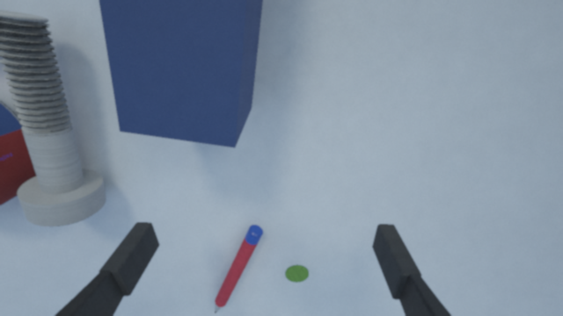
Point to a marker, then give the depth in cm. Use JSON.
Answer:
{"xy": [238, 265], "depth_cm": 18.6}

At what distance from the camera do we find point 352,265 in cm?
20.2

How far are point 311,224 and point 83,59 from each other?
0.576 ft

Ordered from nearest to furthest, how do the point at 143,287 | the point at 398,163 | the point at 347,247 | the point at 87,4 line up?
the point at 87,4
the point at 398,163
the point at 347,247
the point at 143,287

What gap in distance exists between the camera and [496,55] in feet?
0.419

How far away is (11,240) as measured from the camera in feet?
0.617

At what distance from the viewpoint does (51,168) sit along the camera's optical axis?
0.127 m

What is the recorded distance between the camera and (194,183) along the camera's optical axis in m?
0.164

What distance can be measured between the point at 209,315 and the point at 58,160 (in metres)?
0.195

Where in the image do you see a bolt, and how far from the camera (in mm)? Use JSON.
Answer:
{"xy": [46, 126], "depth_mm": 118}

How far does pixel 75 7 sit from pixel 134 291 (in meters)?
0.225

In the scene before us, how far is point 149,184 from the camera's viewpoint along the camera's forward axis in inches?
6.48

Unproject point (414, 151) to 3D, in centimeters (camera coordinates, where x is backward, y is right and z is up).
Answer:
(-15.3, 8.7, 0.4)

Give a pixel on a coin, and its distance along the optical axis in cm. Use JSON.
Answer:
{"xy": [296, 273], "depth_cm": 20.4}

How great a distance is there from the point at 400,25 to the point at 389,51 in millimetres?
12

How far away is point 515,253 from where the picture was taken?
19.6 centimetres

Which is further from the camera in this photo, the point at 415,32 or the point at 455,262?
the point at 455,262

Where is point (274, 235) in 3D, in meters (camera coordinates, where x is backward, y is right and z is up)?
(-0.186, -0.006, -0.061)

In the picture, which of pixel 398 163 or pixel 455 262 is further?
pixel 455 262

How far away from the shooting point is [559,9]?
11.8 centimetres
